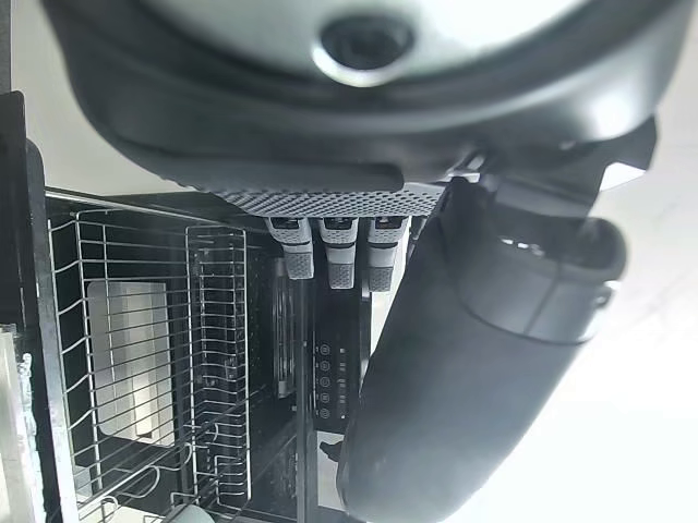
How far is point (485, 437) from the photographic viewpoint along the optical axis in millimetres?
74

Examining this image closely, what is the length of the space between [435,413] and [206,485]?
63.1cm

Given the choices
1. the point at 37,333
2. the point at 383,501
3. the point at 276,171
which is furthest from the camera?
the point at 37,333

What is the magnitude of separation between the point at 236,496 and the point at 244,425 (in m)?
0.121

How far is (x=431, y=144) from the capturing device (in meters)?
0.058

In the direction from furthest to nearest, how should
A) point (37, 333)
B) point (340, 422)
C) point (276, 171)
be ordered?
point (340, 422)
point (37, 333)
point (276, 171)

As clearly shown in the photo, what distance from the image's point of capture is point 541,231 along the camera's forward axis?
0.057 meters

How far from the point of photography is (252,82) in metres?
0.052

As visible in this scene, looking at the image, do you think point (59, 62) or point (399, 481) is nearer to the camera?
point (399, 481)

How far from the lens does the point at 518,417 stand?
7.1 centimetres

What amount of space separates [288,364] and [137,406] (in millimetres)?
297

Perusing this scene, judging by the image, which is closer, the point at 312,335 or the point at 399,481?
the point at 399,481

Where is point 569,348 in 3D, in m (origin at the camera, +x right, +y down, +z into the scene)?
(0.039, 0.014, 0.063)

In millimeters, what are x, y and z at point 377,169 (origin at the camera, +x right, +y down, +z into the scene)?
(3, -20, 62)

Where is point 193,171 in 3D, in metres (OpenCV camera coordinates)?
(-0.031, -0.019, 0.060)

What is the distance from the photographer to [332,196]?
92mm

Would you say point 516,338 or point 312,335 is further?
point 312,335

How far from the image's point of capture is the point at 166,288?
0.545 m

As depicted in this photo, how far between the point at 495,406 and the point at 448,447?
15mm

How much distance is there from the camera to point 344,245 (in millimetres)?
169

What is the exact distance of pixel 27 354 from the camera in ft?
0.647

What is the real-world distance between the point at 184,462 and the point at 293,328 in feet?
0.997

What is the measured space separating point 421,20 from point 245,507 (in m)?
0.691
